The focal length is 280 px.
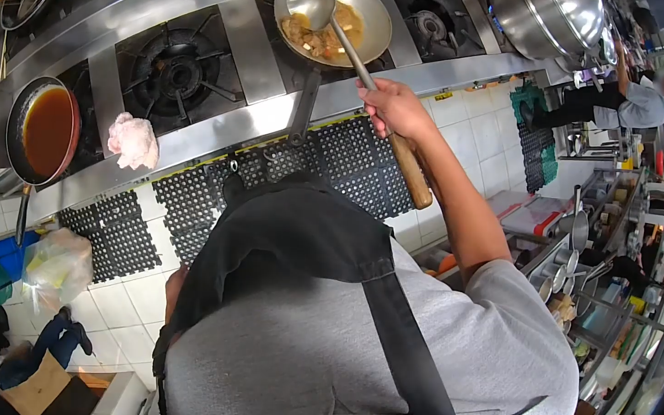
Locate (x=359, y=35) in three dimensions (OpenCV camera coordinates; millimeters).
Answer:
(86, -429, 615)

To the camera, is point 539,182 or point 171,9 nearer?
point 171,9

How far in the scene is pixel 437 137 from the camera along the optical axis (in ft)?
1.255

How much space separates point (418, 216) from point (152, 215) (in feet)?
4.897

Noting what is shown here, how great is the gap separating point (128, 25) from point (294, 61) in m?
0.487

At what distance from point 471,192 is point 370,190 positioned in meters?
1.142

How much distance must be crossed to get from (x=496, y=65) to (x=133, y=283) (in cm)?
200.9

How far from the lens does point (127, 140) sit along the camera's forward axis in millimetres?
483

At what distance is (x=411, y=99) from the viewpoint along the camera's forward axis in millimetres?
386

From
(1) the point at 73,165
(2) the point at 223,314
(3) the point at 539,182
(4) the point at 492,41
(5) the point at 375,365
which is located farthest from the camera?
(3) the point at 539,182

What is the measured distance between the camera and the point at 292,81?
0.610 meters

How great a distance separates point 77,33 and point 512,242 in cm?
194.1

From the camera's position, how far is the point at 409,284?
227mm

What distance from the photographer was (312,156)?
4.619ft

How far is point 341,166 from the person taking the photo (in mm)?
1462

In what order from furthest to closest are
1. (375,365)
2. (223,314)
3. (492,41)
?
(492,41) > (223,314) > (375,365)

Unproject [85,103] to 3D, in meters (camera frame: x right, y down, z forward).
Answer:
(-0.617, -0.252, 0.468)

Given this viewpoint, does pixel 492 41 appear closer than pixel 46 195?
No

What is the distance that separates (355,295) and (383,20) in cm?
63.4

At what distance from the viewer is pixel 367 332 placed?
0.191 meters

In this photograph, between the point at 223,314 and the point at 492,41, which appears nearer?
the point at 223,314

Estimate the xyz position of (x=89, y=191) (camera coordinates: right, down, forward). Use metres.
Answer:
(-0.677, -0.027, 0.574)

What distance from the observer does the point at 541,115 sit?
5.722ft
